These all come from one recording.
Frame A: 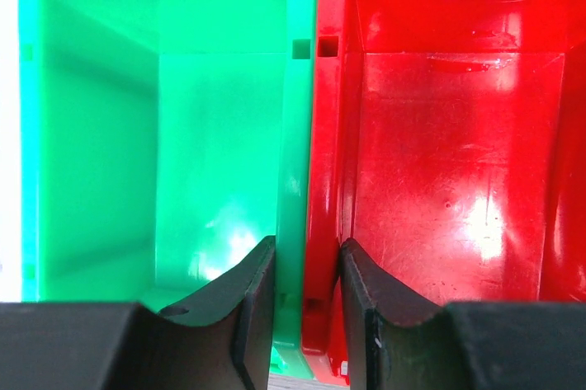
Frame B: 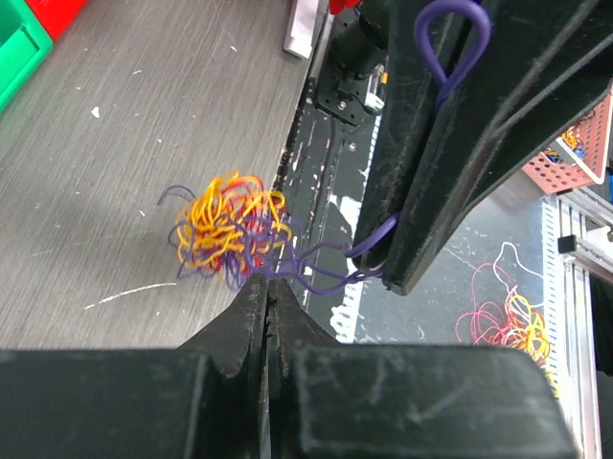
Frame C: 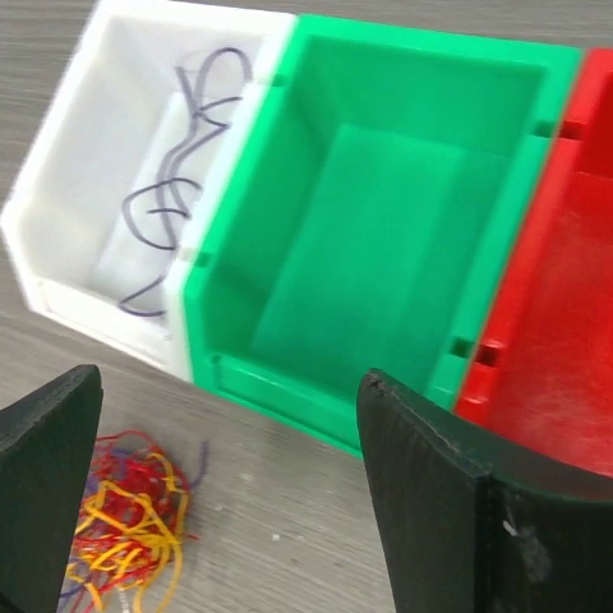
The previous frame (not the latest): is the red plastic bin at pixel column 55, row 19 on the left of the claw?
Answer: Yes
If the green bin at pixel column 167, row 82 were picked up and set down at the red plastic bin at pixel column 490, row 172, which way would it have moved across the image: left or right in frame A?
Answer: Right
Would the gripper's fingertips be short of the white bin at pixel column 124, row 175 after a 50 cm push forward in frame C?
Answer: No
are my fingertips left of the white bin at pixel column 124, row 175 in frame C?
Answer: No
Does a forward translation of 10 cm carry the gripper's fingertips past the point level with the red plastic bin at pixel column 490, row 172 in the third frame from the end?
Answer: Yes
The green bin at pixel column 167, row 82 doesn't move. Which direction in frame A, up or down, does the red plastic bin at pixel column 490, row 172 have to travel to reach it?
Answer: Up
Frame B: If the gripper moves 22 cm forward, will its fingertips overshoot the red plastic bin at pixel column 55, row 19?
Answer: No
